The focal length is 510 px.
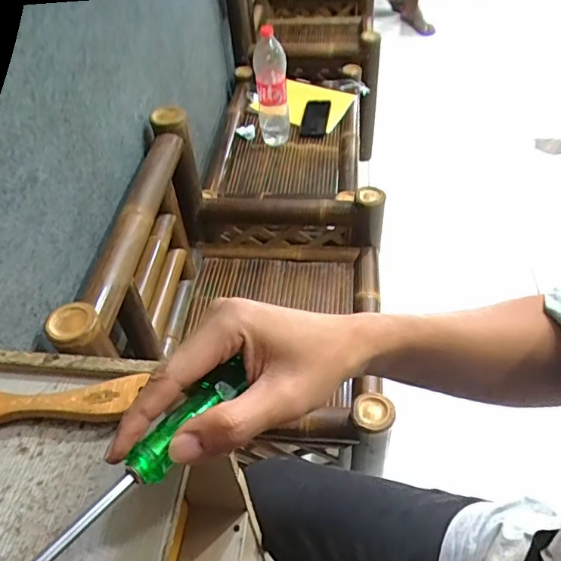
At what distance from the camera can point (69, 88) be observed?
771 millimetres

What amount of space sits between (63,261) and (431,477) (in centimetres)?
61.5

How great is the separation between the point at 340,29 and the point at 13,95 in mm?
1259

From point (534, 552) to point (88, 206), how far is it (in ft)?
2.488

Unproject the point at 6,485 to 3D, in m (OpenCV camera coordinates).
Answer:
(-0.172, 0.129, 0.319)

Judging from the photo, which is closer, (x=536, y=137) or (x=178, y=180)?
(x=178, y=180)

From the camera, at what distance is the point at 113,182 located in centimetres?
91.0

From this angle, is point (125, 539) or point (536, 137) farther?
point (536, 137)

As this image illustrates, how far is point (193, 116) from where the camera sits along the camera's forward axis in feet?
4.443

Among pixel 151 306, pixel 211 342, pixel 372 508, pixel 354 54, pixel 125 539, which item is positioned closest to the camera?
pixel 211 342

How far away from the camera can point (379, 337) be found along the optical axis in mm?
321

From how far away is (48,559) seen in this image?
22.5cm

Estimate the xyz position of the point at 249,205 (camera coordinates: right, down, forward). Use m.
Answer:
(-0.070, -0.171, 1.154)

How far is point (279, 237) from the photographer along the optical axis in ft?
4.070

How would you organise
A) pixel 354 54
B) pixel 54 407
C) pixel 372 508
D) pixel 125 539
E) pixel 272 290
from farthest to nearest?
1. pixel 354 54
2. pixel 272 290
3. pixel 372 508
4. pixel 54 407
5. pixel 125 539

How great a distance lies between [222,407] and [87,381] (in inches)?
5.99

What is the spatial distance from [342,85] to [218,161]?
41.4cm

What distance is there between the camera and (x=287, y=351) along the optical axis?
0.912ft

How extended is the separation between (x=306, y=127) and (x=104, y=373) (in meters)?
1.490

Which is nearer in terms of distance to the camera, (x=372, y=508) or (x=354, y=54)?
(x=372, y=508)

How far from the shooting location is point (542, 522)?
547 mm

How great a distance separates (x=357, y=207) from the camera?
116.7 centimetres

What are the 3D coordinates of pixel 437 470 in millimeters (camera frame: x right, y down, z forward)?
(209, 253, 675)
